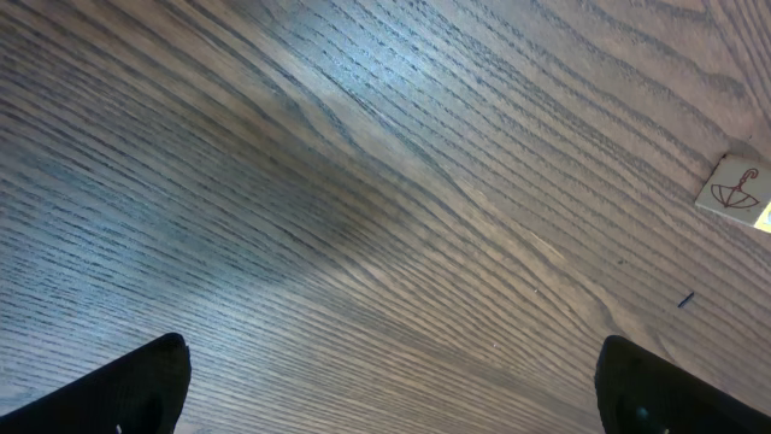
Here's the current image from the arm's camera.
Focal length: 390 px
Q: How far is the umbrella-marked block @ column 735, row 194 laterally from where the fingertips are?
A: 7.1 inches to the right
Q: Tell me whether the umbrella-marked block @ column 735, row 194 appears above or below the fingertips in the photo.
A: above
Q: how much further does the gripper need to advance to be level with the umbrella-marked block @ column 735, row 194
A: about 4.5 inches
